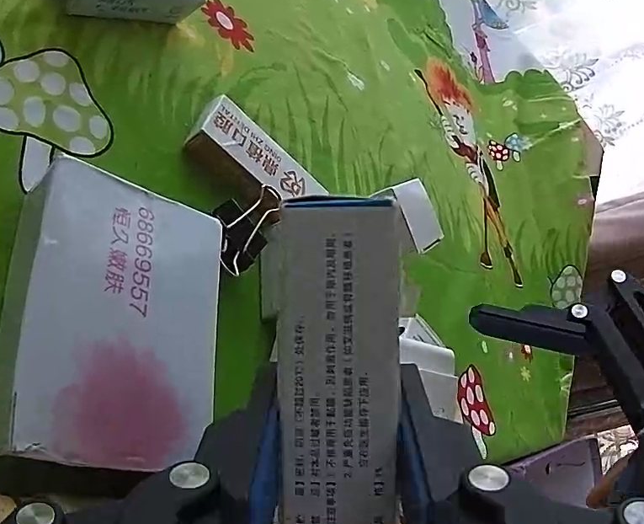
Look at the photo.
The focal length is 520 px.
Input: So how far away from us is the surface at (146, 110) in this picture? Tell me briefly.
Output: It's 21.7 cm away.
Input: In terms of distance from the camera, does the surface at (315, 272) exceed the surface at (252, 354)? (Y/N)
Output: N
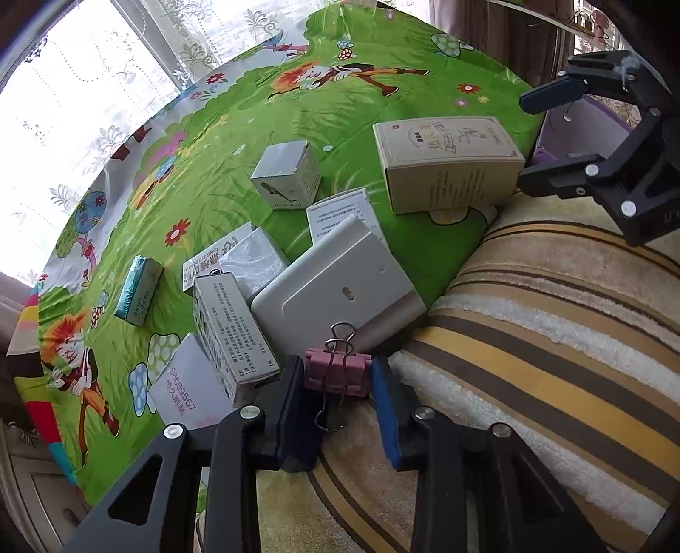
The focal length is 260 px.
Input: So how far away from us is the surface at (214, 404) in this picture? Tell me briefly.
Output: It's 13.4 cm away.
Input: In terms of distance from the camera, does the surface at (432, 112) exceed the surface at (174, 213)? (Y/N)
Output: N
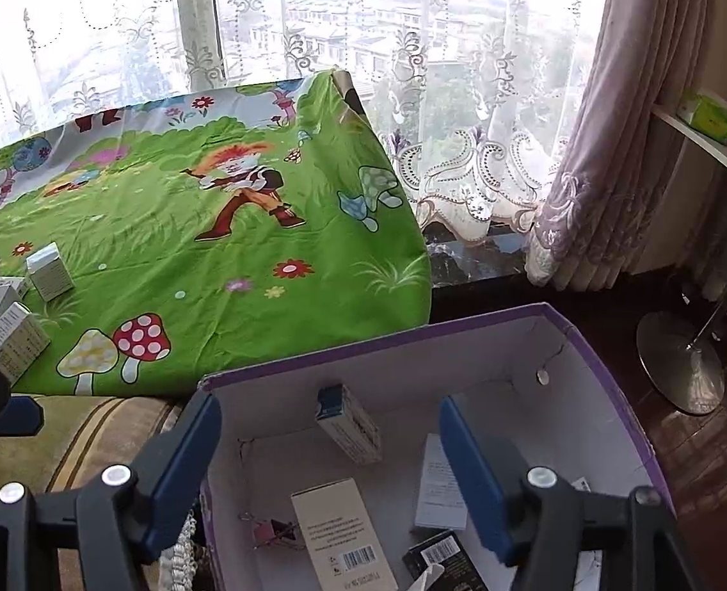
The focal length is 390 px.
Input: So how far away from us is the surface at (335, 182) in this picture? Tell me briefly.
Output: It's 43.7 cm away.
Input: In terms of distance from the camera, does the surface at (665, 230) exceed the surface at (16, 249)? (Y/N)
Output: Y
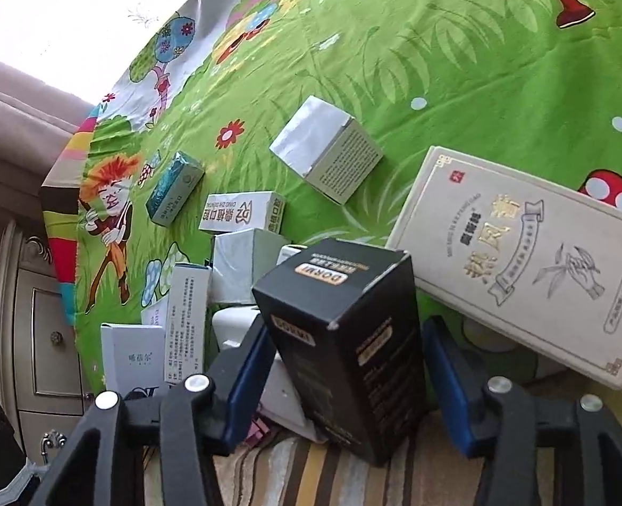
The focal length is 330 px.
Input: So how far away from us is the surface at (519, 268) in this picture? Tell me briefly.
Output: It's 8.4 cm away.
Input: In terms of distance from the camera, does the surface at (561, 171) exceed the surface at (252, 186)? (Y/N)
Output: N
